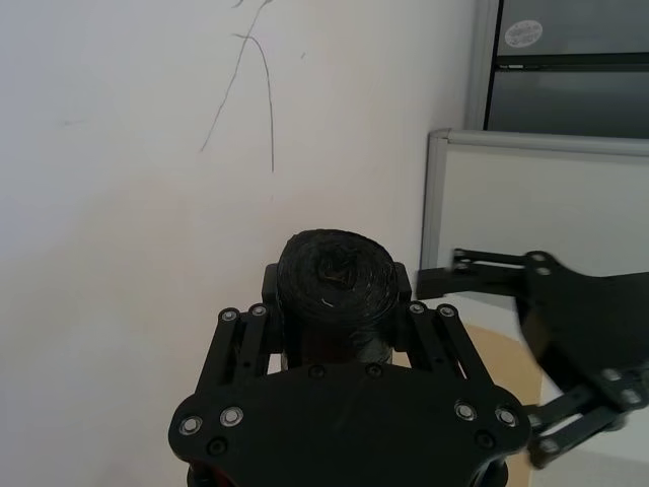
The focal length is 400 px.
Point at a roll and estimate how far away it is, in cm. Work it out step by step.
Location: (339, 274)
Opposite edges: (278, 300), (399, 293)
Size in the image = √((399 - 278)² + (300 - 293)²) = 121 px
Physical size ≈ 4.7 cm
Distance from the camera = focal length · physical size / size in the image = 400 · 4.7 / 121 = 15.5 cm
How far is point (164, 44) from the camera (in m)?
0.220
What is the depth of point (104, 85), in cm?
19.9
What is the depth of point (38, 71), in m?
0.175
